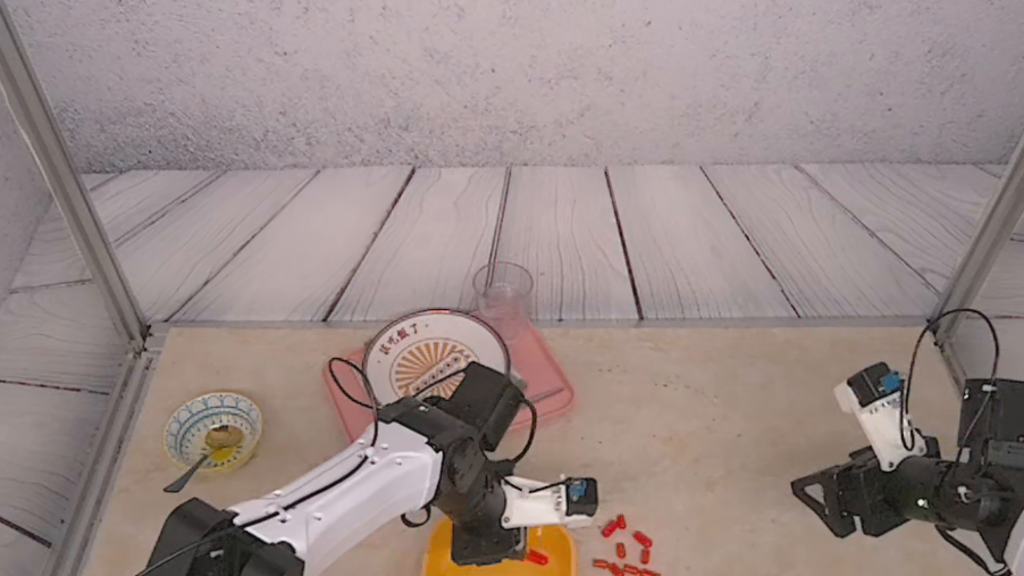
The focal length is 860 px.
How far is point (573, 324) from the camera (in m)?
1.270
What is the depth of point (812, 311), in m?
1.271
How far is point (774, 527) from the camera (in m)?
1.023
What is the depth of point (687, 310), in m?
1.270
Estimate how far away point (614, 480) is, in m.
1.065
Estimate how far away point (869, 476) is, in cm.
76.3
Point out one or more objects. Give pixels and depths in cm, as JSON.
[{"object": "clear plastic cup", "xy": [503, 290], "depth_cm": 122.3}]
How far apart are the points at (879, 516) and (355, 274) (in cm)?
75.0
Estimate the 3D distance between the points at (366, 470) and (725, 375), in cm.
70.7
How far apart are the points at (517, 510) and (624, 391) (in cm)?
39.0
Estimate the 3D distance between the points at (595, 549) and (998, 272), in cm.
68.0
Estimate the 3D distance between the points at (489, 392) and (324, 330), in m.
0.550
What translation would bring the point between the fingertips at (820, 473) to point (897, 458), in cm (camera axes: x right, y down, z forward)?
3.3, -2.3, -9.6
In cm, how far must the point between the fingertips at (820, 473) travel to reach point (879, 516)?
10.6
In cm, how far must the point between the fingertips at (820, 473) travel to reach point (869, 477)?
10.8
